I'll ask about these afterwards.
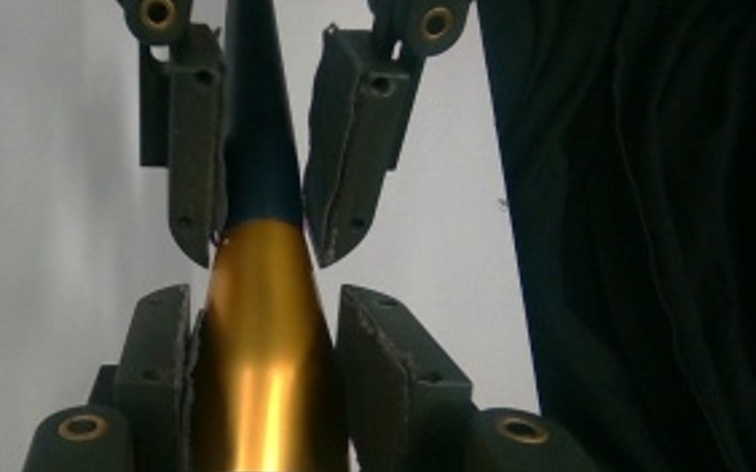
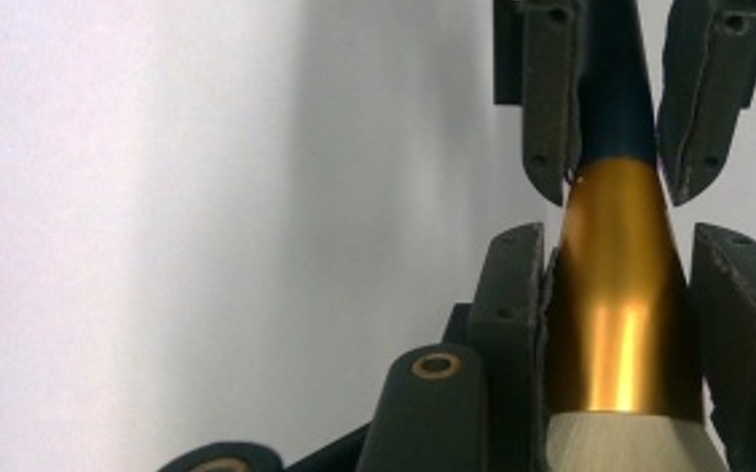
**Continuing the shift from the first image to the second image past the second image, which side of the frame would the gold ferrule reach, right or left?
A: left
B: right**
B

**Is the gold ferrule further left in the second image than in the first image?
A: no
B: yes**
A

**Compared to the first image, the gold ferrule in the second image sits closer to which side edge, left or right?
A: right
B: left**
A

